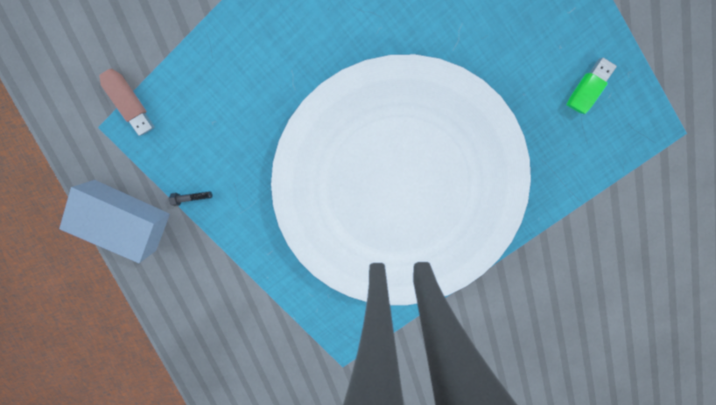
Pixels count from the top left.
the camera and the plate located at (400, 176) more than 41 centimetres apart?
no

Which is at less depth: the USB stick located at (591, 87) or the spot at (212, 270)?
USB stick located at (591, 87)

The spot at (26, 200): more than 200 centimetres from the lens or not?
no

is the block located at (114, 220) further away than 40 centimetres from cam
no

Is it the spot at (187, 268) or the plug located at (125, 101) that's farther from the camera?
spot at (187, 268)

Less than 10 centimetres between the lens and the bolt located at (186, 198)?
no

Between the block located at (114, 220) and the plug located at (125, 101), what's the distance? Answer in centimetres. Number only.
8.8

